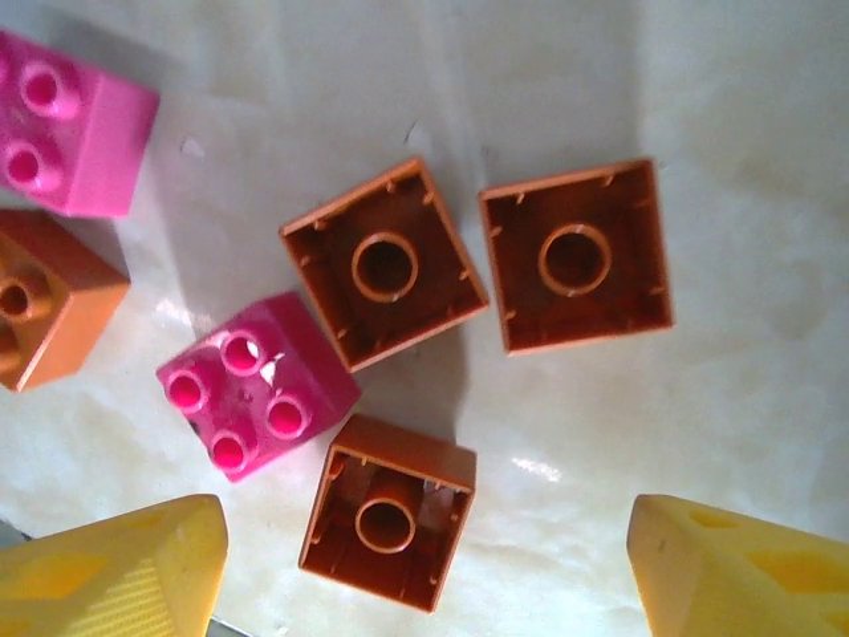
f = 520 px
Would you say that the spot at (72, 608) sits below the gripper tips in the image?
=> yes
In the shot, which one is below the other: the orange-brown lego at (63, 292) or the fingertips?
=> the fingertips
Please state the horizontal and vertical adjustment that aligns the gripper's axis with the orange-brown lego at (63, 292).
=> 3.2 in left, then 1.1 in up
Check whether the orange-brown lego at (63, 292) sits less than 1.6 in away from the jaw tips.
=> no
